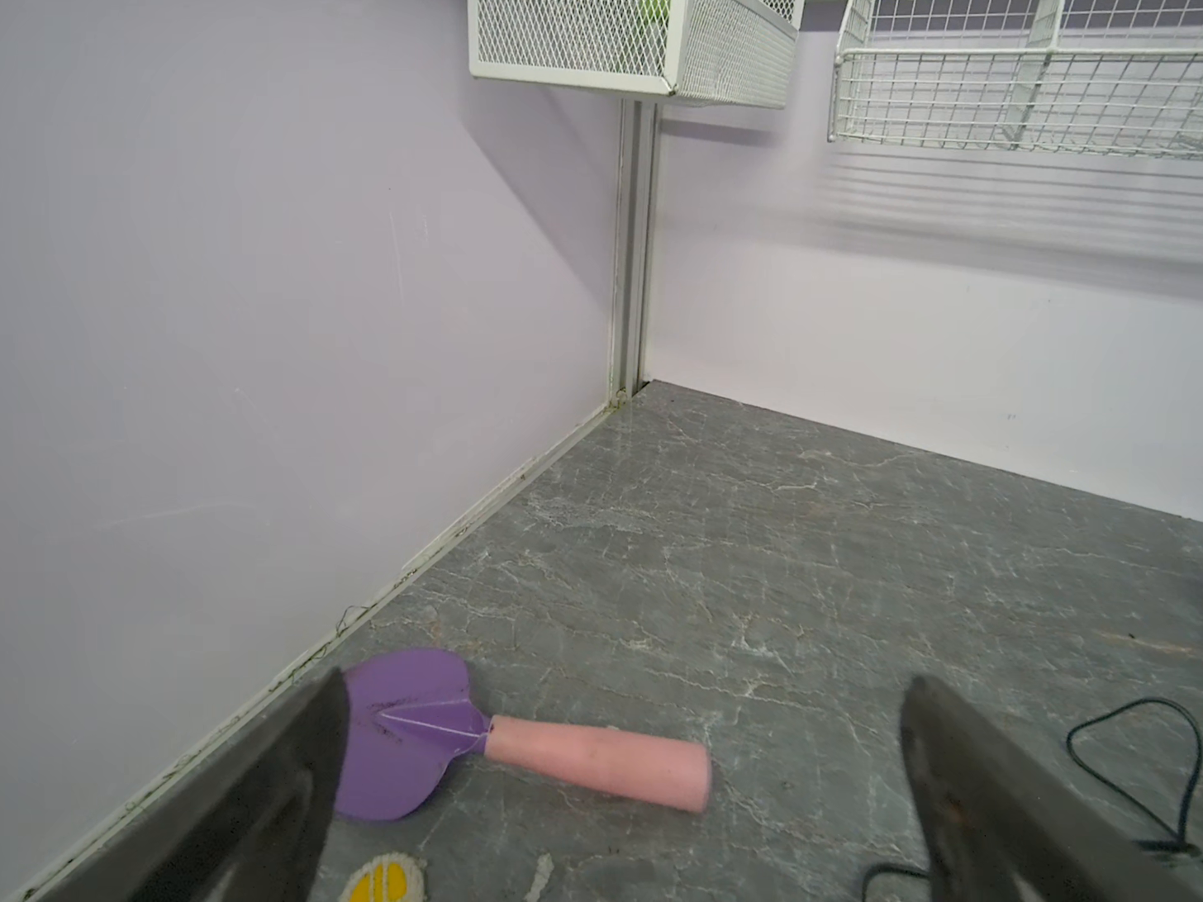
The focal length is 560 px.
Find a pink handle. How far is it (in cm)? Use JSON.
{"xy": [635, 766], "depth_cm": 24.8}
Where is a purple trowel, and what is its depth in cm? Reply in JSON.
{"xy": [420, 724], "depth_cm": 25.7}
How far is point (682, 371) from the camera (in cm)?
67.4
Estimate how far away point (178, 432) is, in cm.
27.9
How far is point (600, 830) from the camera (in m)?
0.246
